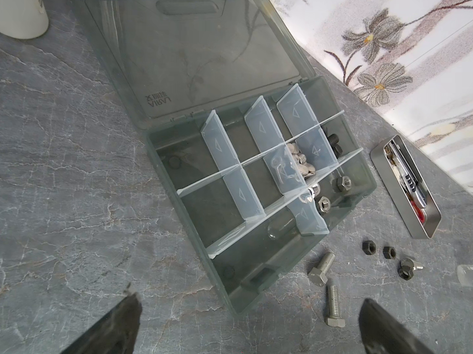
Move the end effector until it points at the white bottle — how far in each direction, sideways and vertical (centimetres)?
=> The offset is 21 centimetres to the left and 13 centimetres up.
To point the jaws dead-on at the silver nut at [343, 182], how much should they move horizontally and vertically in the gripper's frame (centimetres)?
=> The alignment correction needed for the silver nut at [343, 182] in the gripper's frame is 17 centimetres to the right and 9 centimetres down.
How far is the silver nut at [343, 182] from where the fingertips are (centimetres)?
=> approx 34 centimetres
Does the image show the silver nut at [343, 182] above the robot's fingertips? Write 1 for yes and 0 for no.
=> 1.
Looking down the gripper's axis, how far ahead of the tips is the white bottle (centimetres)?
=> 18 centimetres from the fingertips.
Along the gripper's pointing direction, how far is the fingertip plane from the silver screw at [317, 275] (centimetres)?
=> I'd say 15 centimetres.
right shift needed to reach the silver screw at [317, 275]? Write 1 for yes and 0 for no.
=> 1
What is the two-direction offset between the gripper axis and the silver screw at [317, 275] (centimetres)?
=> The alignment correction needed for the silver screw at [317, 275] in the gripper's frame is 10 centimetres to the right and 16 centimetres down.
